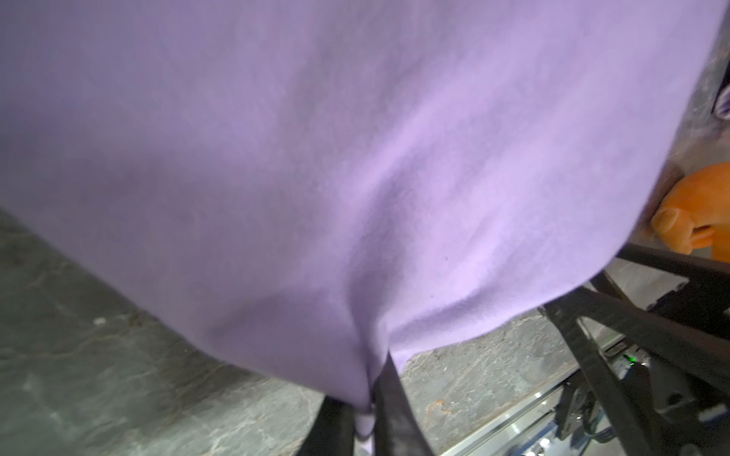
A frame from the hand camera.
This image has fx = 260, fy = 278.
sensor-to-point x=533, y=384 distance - 220 mm
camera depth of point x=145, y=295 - 73 mm
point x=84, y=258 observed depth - 65 mm
